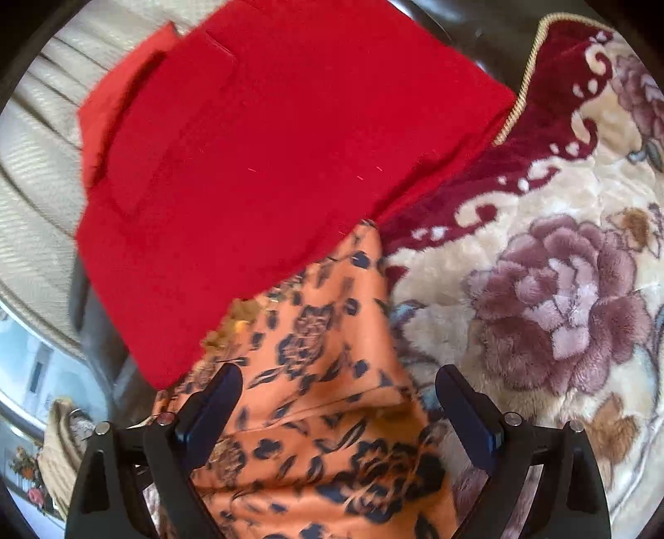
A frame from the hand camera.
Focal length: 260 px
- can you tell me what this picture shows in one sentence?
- a black two-fingered gripper is held over a red cloth, an orange fabric with dark flowers and a plush cream and maroon floral textile, with a pale ribbed surface at the upper left.
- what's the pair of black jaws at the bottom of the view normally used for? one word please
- gripping
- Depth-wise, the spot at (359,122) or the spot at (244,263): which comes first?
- The spot at (359,122).
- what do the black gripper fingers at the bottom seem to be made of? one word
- plastic
